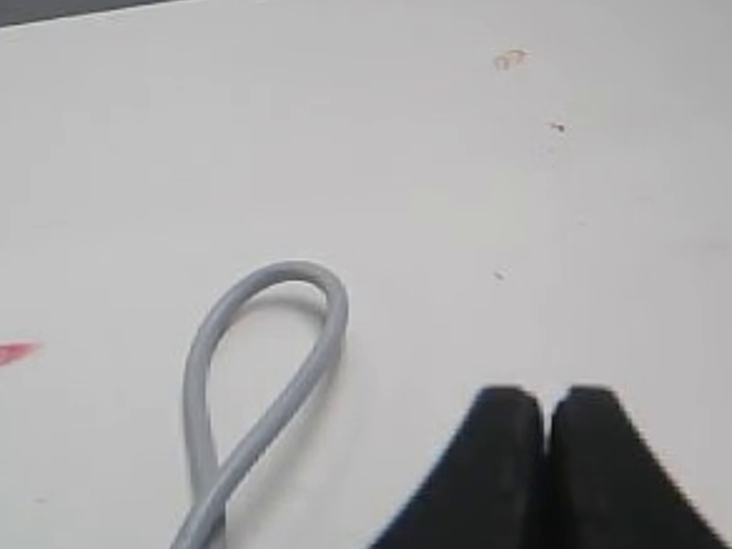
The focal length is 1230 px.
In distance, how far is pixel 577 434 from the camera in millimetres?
104

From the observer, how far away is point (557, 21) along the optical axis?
579 millimetres

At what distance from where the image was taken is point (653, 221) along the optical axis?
437mm

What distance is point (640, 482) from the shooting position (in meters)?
0.095

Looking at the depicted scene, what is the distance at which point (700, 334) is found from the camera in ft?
1.263

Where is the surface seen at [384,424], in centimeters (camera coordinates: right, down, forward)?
(0.6, 4.6, 38.2)

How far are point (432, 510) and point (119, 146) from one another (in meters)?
0.482

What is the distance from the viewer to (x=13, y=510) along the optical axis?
1.266 feet

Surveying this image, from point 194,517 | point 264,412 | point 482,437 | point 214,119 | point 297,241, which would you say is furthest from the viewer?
point 214,119

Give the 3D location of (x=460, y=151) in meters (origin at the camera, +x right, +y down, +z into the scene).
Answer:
(0.038, -0.050, 0.500)

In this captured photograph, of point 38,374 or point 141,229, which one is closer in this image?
point 38,374

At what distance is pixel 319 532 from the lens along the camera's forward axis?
35.3 cm

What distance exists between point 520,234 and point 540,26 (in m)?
0.169

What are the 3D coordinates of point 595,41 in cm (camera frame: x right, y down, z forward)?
(10.5, -10.7, 55.6)

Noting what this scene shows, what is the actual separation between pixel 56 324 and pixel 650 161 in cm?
22.6

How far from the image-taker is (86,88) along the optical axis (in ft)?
1.992

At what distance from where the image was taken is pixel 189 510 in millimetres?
371

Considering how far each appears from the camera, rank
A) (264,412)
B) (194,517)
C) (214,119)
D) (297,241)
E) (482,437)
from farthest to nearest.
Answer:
(214,119), (297,241), (264,412), (194,517), (482,437)

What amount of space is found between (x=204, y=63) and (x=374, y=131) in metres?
0.123

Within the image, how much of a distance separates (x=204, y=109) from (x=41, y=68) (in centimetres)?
11.1

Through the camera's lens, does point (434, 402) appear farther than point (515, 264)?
No

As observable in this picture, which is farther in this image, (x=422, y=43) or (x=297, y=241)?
(x=422, y=43)

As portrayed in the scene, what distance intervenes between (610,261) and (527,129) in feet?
0.330
